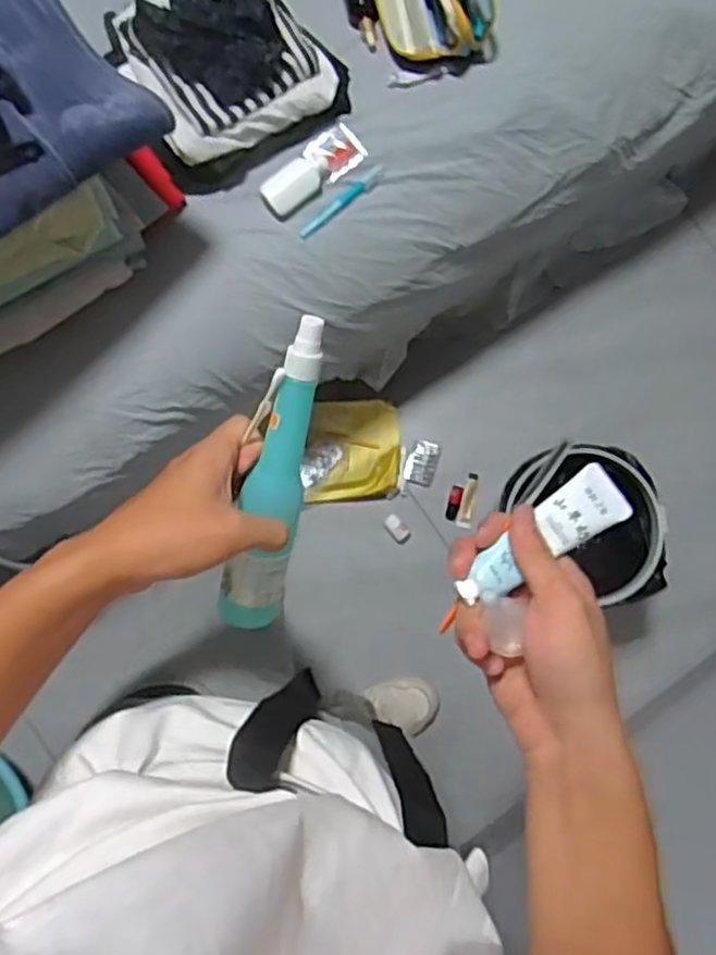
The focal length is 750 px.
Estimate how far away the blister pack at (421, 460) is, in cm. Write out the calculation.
Opposite edges: (428, 441), (415, 485)
Actual size ~ 8.9 cm
Size in the image = sqrt((428 - 415)**2 + (485 - 441)**2) = 46 px
Depth = focal length * actual size / size in the image = 750 * 8.9 / 46 = 145.1 cm
